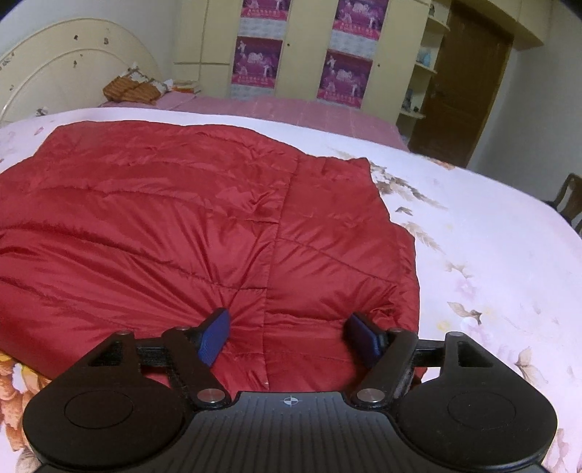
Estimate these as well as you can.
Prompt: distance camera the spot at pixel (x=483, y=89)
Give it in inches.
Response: Looks like 76.0 in.

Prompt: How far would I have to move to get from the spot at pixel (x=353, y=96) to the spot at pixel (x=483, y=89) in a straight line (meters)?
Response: Around 1.540 m.

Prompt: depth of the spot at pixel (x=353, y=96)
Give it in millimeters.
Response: About 1990 mm from the camera.

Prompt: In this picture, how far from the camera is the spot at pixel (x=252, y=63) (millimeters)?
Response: Depth: 1863 mm.

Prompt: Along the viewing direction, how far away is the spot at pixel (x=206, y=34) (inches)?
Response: 65.4 in, roughly.

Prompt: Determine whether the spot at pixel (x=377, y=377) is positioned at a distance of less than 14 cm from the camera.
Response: Yes

